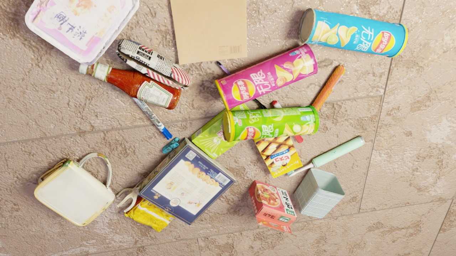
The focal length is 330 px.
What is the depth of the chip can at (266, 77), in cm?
70.0
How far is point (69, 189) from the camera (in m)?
0.793
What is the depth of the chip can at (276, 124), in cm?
75.0
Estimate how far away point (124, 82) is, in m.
0.655
